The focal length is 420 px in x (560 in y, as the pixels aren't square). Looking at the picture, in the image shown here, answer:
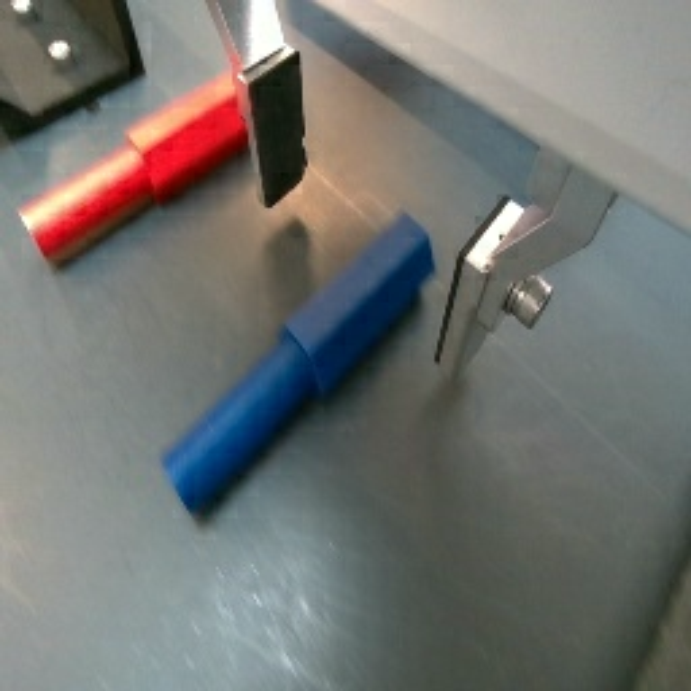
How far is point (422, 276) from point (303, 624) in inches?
3.53

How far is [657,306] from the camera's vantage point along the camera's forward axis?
15.7 cm

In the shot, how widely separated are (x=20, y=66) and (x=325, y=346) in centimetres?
21.0

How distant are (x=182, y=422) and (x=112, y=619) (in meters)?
0.044

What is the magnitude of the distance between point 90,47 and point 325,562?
23.4 cm

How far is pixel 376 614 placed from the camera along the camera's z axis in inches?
4.35

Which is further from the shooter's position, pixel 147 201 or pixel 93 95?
pixel 93 95

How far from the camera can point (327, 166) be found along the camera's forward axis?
19.1 cm

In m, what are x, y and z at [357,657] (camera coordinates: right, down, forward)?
(0.005, 0.059, 0.106)

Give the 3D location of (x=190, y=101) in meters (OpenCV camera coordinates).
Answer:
(-0.063, -0.078, 0.177)

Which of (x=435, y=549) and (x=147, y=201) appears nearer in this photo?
(x=435, y=549)

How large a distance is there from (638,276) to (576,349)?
4.3 cm

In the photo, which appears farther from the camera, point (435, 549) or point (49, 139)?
point (49, 139)

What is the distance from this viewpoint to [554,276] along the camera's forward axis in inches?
6.43

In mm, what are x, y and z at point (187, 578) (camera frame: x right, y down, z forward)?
(-41, 48, 114)

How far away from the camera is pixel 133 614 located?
0.360ft

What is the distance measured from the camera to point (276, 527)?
0.120 m

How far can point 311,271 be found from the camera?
0.163 meters

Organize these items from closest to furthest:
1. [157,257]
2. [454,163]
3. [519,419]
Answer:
[519,419]
[157,257]
[454,163]

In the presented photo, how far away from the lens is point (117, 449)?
13.0 centimetres

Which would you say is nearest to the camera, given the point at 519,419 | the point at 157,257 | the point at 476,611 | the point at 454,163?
the point at 476,611

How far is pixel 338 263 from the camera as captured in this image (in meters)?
0.165
